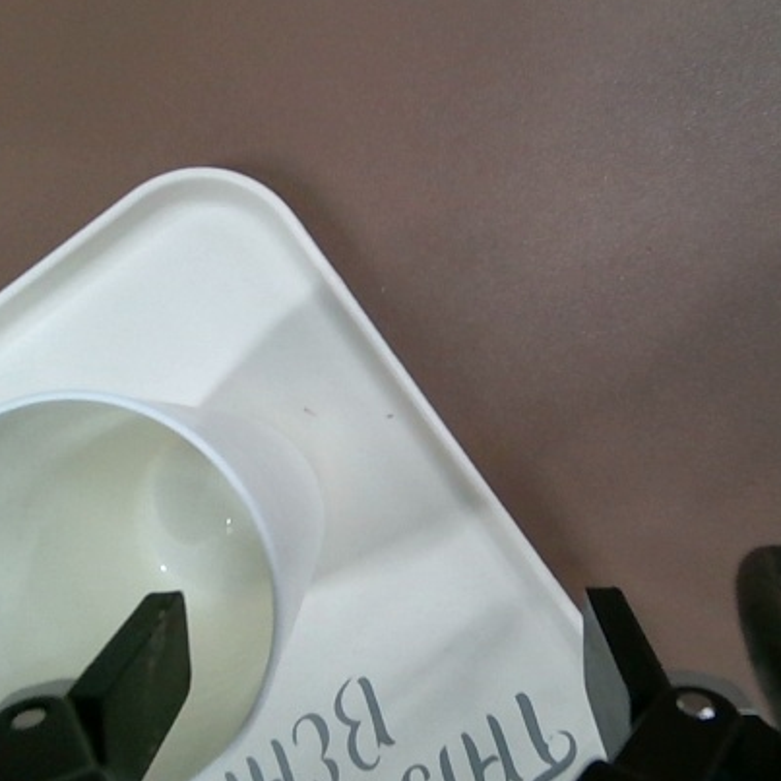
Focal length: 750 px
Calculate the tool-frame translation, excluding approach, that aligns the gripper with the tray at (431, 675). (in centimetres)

right: 1.1, down: 4.2

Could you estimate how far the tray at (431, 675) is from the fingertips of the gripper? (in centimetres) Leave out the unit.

6.0

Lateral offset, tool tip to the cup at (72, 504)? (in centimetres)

left: 7.9

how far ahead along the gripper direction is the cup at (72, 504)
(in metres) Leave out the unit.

0.025

